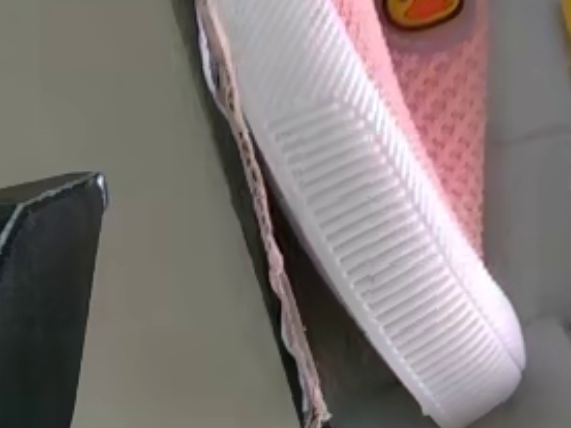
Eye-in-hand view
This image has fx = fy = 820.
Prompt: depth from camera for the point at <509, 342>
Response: Roughly 5.5 inches.

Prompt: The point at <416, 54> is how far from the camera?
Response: 6.5 inches from the camera.

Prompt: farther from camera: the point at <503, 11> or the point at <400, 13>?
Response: I'd go with the point at <503, 11>.

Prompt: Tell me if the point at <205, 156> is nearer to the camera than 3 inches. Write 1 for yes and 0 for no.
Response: 0

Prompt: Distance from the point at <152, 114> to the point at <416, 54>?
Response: Estimated: 2.2 inches.

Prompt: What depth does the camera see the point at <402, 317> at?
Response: The depth is 4.9 inches.

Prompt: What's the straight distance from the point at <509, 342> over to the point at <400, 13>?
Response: 2.7 inches

